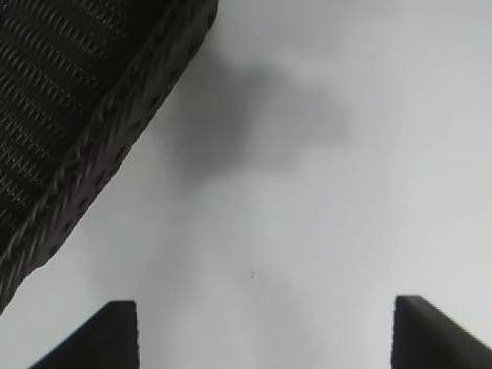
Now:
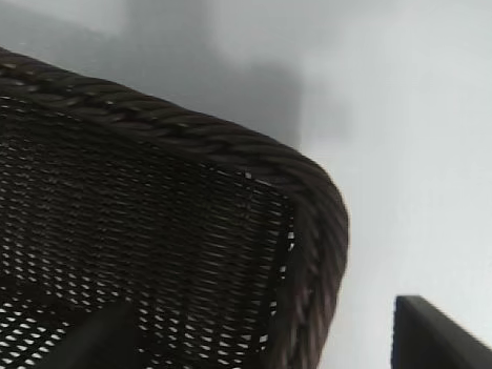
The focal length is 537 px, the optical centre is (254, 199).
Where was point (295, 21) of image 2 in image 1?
[297, 29]
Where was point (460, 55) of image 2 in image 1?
[461, 62]
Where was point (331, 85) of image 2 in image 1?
[333, 92]
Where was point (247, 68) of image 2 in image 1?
[250, 76]
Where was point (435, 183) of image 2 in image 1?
[436, 189]
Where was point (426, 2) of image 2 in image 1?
[426, 11]
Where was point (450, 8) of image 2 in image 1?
[450, 17]
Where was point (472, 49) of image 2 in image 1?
[472, 57]
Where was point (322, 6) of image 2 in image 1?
[323, 15]
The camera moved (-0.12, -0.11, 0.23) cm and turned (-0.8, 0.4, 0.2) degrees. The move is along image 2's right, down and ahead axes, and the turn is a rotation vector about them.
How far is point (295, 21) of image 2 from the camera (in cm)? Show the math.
In image 1: (297, 29)
Lens distortion: small
Without the rotation = (297, 29) rotated by (0.8, -0.4, -0.2) degrees = (293, 21)
Shift in x = 293 − 295 = -2 px, too small to triangulate
Estimated depth ≈ 29.8 cm
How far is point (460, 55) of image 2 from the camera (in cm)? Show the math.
In image 1: (461, 62)
Lens distortion: small
Without the rotation = (461, 62) rotated by (0.8, -0.4, -0.2) degrees = (457, 54)
Shift in x = 457 − 460 = -3 px, too small to triangulate
Estimated depth ≈ 27.9 cm
